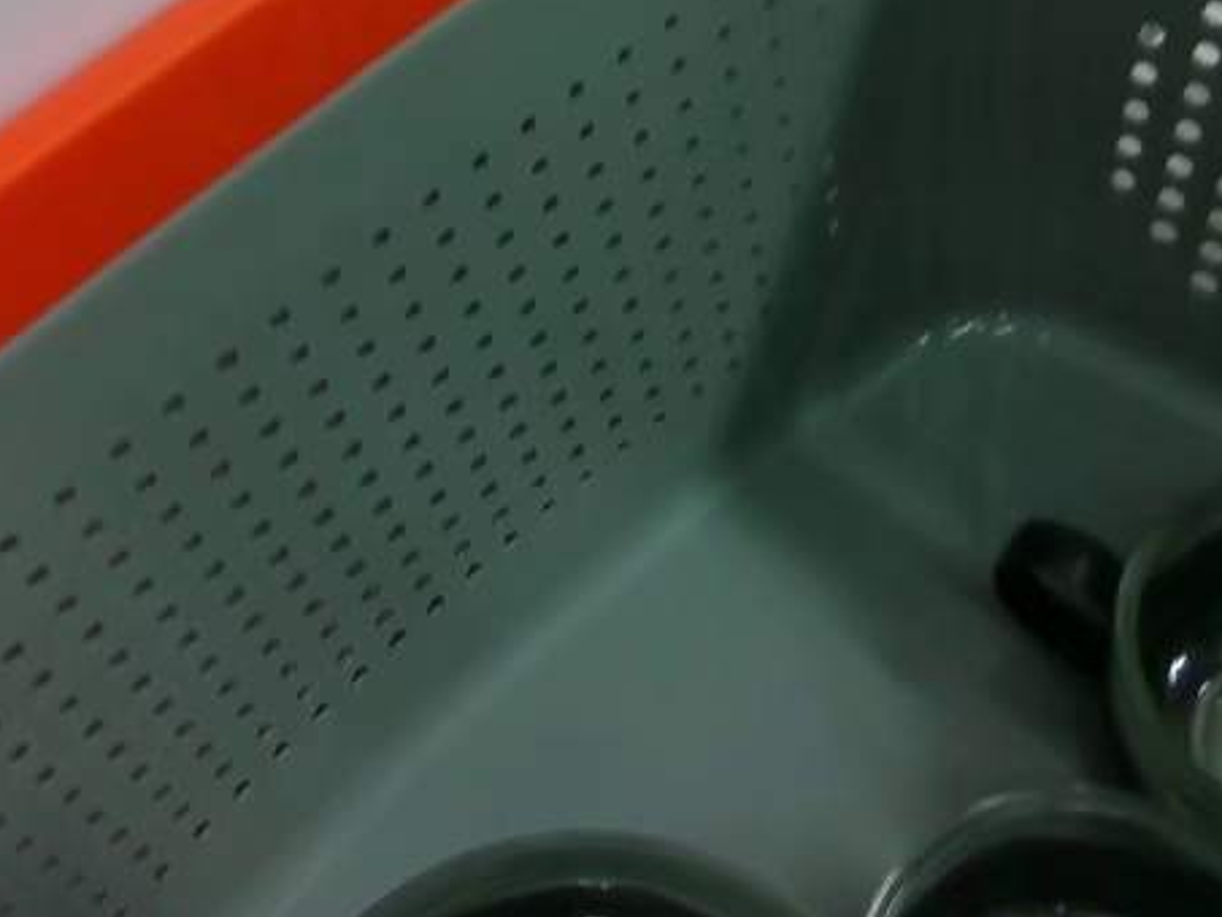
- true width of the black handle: 2.4 cm
